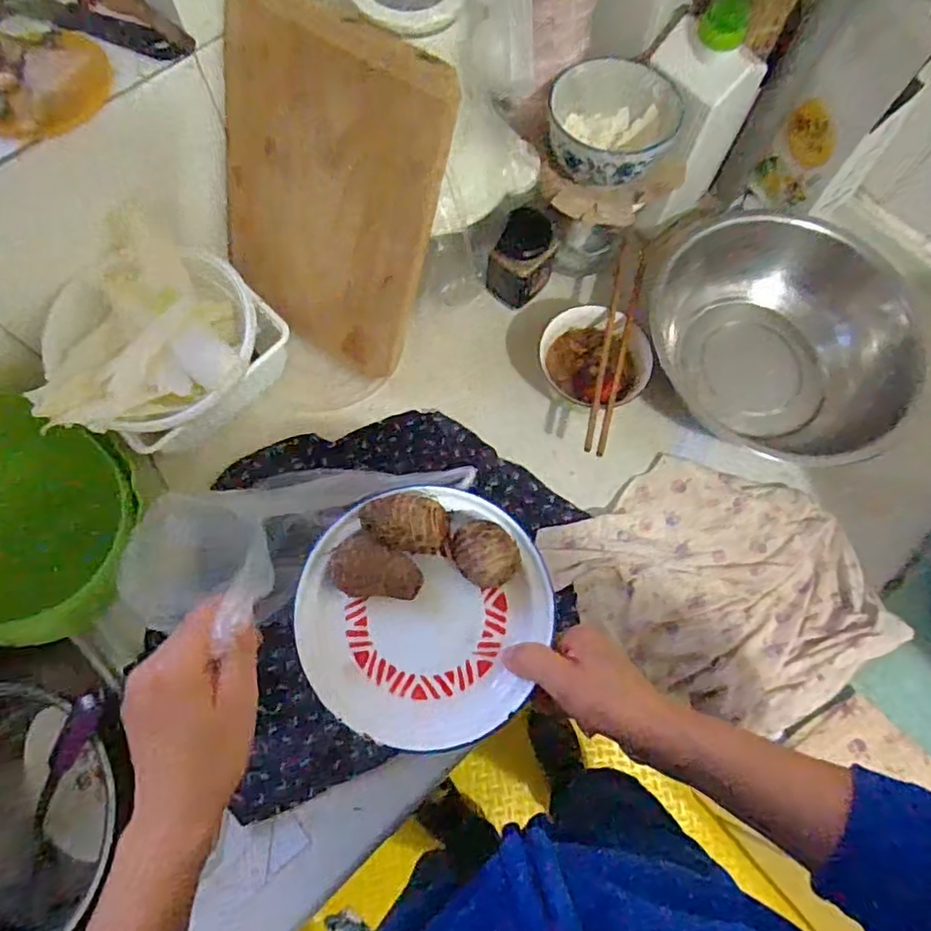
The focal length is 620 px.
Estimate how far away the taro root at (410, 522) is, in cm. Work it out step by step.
Edges: (360, 522), (450, 522)
True size ≈ 6.0 cm
Size in pixels = 450 - 360 = 90 px
Depth = focal length · true size / size in pixels = 620 · 6.0 / 90 = 41.3 cm
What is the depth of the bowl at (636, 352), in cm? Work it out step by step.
Edges: (537, 355), (653, 355)
True size ≈ 11.6 cm
Size in pixels = 653 - 537 = 116 px
Depth = focal length · true size / size in pixels = 620 · 11.6 / 116 = 62.0 cm
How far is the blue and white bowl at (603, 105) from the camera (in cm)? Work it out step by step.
Edges: (546, 115), (684, 115)
True size ≈ 12.5 cm
Size in pixels = 684 - 546 = 138 px
Depth = focal length · true size / size in pixels = 620 · 12.5 / 138 = 56.2 cm
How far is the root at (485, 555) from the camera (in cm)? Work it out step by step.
Edges: (450, 554), (520, 554)
True size ≈ 4.6 cm
Size in pixels = 520 - 450 = 70 px
Depth = focal length · true size / size in pixels = 620 · 4.6 / 70 = 40.7 cm
